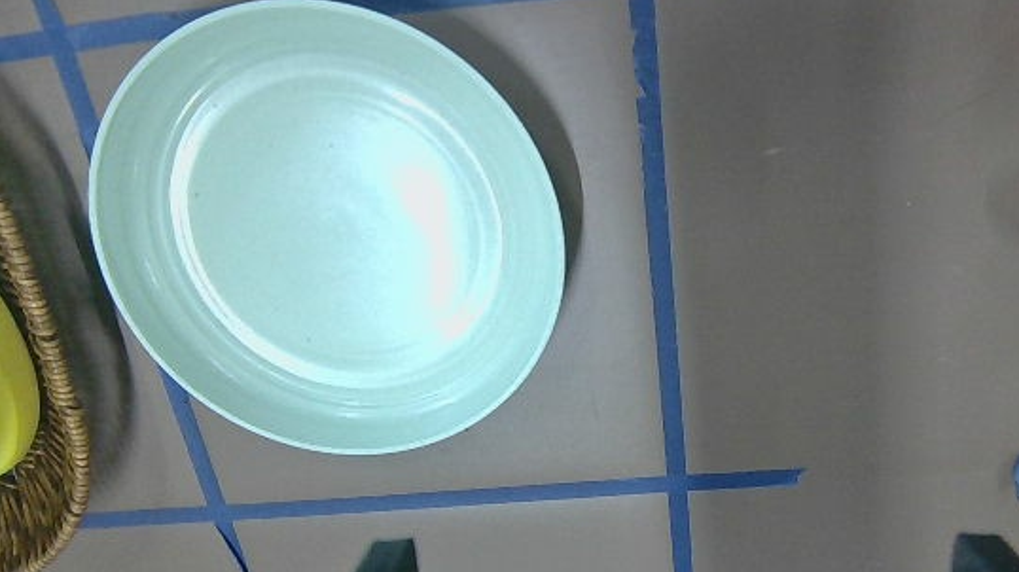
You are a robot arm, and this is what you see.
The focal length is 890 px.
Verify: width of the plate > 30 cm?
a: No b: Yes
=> a
